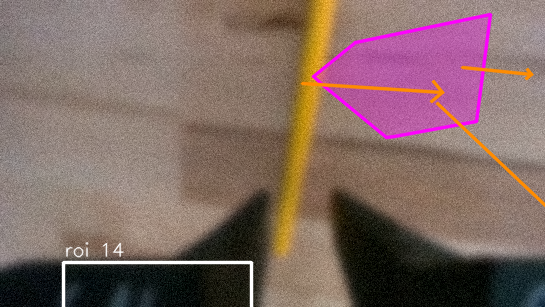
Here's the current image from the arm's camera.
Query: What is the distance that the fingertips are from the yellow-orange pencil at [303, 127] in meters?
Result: Something like 0.028 metres.
